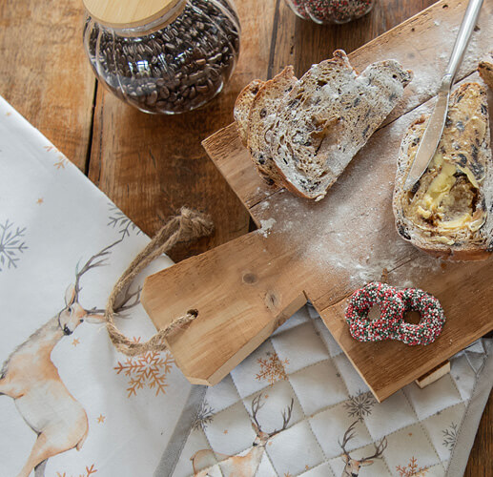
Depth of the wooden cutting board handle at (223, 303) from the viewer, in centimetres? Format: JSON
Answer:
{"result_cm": 60.8}
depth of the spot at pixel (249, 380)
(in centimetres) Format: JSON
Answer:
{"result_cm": 62.5}
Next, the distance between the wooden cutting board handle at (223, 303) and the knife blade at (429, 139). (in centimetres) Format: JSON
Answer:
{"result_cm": 19.1}
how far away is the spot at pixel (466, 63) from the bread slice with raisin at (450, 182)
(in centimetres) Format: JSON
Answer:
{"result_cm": 11.0}
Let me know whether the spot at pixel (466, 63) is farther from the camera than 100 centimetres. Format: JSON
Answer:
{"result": false}
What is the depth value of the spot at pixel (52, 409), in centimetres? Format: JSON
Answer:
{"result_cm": 62.7}
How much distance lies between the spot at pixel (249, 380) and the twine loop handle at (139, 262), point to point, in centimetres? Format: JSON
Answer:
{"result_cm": 12.7}
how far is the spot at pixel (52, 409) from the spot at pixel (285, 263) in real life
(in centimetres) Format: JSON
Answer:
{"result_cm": 21.0}
